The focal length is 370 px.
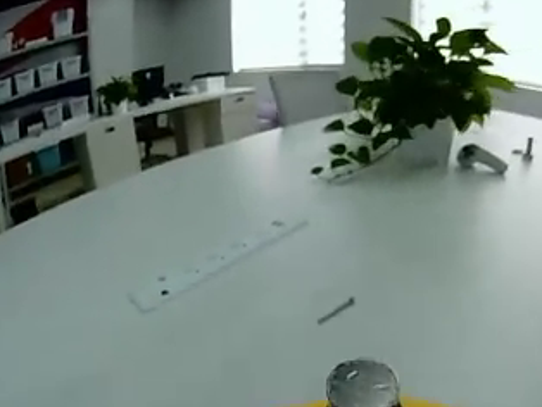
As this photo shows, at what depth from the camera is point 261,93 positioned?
392.5 centimetres

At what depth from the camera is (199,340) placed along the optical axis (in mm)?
361

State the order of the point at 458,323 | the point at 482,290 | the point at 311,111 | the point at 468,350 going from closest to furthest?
the point at 468,350
the point at 458,323
the point at 482,290
the point at 311,111

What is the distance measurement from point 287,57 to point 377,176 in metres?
3.125

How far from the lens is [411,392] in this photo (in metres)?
0.263

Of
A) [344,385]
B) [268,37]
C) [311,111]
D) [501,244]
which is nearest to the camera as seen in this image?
[344,385]

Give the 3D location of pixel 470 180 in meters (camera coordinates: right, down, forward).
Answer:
(0.422, -0.058, 0.701)

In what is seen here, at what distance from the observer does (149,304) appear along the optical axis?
1.407ft

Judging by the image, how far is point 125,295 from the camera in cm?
45.1

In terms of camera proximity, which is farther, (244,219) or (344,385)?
(244,219)

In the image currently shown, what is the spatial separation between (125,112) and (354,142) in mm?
2542

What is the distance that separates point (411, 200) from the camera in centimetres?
62.8

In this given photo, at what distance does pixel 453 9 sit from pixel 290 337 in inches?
102.21

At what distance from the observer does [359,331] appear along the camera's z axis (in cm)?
34.3

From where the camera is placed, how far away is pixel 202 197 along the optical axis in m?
0.747

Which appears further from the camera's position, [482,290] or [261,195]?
[261,195]

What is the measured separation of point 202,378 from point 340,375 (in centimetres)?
26.1

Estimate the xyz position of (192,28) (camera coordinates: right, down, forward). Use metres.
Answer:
(-1.212, -2.446, 4.679)

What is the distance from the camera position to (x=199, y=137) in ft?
11.765

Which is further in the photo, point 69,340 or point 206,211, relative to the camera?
point 206,211

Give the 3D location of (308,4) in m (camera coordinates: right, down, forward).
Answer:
(0.252, -1.914, 3.135)

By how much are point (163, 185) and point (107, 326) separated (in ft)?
1.645

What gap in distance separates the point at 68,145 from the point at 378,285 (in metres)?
4.770
